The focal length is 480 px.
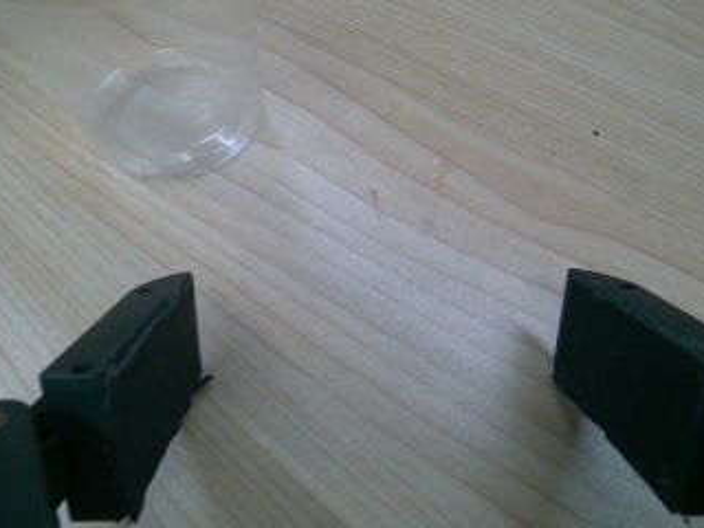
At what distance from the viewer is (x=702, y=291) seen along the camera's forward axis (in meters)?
0.11

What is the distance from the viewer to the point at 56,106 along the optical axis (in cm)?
13.8

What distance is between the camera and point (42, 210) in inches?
4.72

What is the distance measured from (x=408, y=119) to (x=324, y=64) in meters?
0.04

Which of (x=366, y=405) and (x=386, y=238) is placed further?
(x=386, y=238)

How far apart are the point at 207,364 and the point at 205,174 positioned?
5.3cm

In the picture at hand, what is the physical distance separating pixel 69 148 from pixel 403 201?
9.4 cm

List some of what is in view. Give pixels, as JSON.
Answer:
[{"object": "clear plastic cup", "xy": [179, 104]}]

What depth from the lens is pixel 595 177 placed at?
0.426ft

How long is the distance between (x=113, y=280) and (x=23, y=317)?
0.067 feet

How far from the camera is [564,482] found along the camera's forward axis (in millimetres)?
92

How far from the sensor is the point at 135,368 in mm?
65

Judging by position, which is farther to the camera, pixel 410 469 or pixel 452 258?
pixel 452 258

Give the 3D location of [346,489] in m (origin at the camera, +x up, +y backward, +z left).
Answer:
(-0.042, -0.090, 0.001)

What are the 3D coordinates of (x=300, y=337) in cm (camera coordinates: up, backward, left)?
(-1.6, -10.5, 1.1)

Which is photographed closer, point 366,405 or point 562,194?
point 366,405

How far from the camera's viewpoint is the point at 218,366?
10.1 cm

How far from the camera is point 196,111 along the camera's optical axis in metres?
0.12
